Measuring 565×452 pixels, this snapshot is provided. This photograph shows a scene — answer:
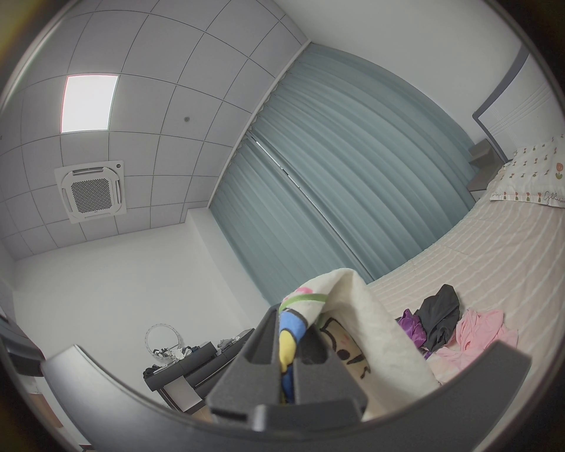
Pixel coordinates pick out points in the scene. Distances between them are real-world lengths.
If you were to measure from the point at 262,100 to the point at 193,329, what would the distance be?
3.44 m

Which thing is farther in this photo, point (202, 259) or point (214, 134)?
point (202, 259)

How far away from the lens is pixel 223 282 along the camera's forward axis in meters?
2.26

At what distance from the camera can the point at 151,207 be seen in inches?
78.56

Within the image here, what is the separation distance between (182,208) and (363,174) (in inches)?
114.07

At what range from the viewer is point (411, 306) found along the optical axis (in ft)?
1.81

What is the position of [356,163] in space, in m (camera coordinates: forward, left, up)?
(1.320, -0.727, 0.612)

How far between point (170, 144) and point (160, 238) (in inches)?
67.41

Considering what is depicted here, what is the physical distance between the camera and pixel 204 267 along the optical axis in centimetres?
254.9

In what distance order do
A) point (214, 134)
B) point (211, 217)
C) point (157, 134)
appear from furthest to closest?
point (211, 217), point (214, 134), point (157, 134)

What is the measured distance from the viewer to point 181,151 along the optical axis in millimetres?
1682

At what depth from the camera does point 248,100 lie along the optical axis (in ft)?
5.45

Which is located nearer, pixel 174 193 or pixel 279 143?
pixel 279 143

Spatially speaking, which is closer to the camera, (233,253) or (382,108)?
(382,108)

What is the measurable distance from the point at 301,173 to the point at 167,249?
256.8 cm

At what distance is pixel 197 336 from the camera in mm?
1751

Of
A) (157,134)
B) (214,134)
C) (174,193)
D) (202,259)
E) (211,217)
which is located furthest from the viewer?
(211,217)

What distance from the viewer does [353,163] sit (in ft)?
4.40

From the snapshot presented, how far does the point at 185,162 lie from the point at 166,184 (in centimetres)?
46.5

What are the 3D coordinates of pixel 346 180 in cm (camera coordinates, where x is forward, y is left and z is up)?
(141.3, -64.1, 45.3)

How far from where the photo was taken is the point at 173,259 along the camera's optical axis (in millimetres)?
2280

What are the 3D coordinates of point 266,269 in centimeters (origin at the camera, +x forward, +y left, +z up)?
(228.7, 24.1, -65.6)

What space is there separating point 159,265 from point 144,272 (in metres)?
0.29
